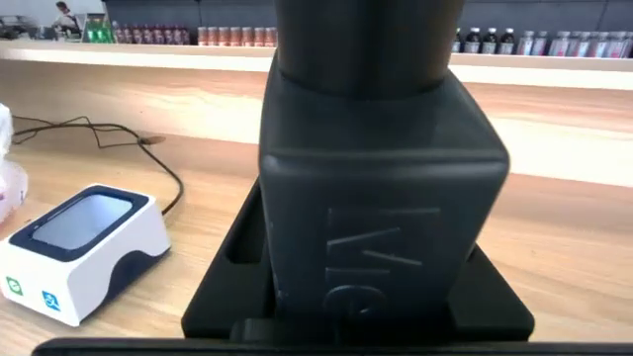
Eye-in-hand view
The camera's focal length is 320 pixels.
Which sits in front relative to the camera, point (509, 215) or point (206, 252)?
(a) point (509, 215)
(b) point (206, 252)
b
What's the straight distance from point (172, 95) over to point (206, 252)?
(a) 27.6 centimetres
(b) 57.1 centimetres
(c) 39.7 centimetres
c
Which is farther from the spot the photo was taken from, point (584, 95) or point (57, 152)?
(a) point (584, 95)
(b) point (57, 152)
b
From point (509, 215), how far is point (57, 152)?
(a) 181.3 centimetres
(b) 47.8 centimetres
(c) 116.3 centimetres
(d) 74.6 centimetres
d
